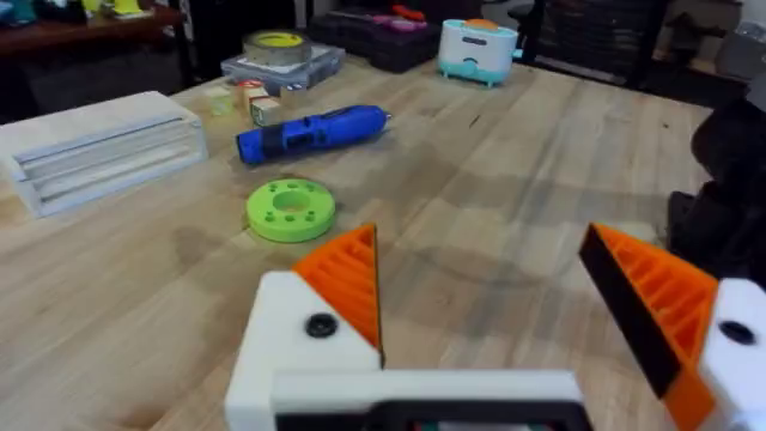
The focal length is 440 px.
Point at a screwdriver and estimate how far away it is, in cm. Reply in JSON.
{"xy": [341, 127], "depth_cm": 55.3}
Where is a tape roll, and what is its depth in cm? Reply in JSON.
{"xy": [275, 47], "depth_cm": 69.1}
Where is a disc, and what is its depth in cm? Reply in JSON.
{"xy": [291, 205], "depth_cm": 45.9}
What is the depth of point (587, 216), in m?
0.494
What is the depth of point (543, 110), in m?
0.734
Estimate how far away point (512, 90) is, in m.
0.796
